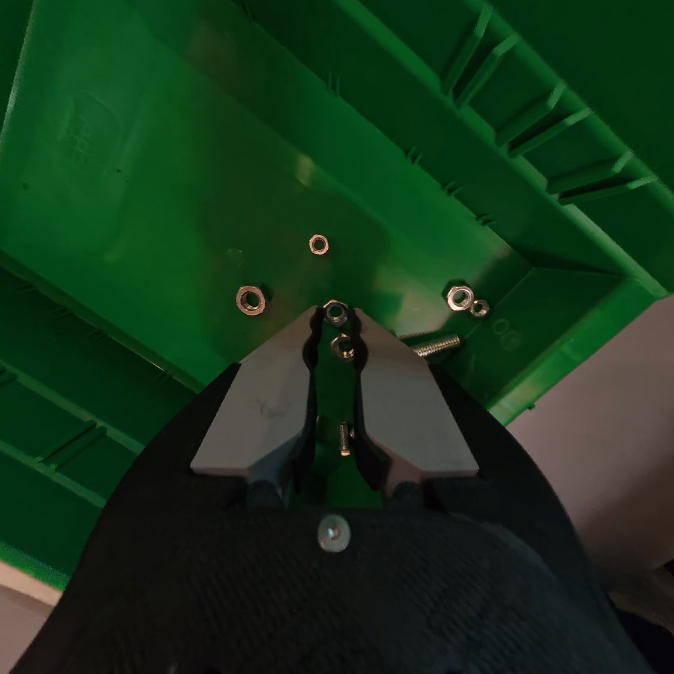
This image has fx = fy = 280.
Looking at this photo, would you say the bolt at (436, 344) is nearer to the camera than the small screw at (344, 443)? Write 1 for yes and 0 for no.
1
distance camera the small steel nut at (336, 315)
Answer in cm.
Roughly 15.9 cm.
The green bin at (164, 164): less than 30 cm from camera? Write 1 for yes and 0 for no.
1
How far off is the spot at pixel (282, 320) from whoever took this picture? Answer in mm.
The spot at pixel (282, 320) sits about 166 mm away.
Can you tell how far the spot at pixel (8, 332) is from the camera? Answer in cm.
14.3 cm from the camera.
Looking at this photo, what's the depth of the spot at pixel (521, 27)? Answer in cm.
Somewhere near 6.1 cm.
